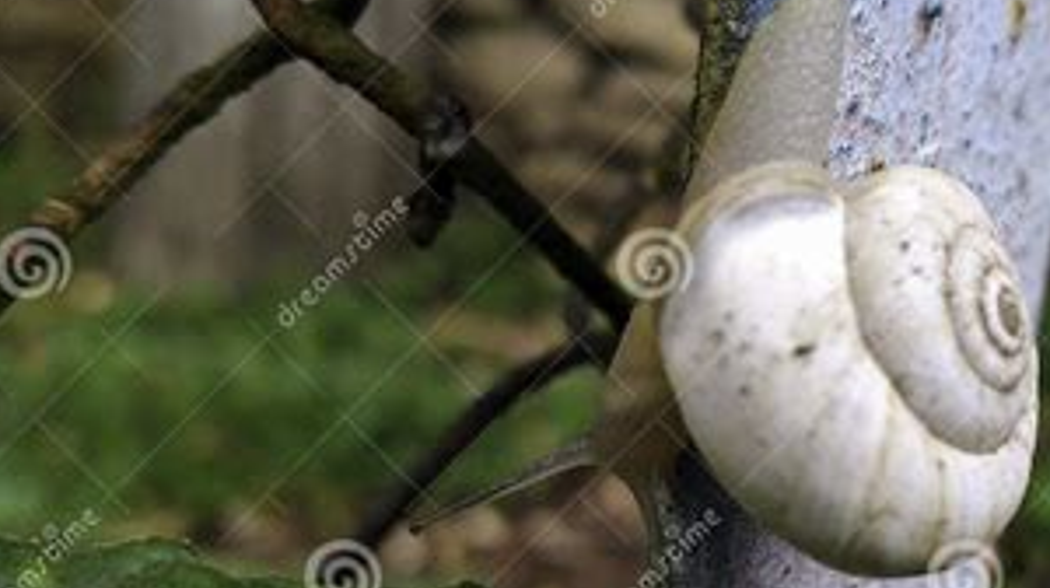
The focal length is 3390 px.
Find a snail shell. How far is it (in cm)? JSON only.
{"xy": [855, 362], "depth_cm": 14.3}
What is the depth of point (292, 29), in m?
0.153
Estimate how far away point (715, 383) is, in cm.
14.3
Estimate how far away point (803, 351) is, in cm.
14.2
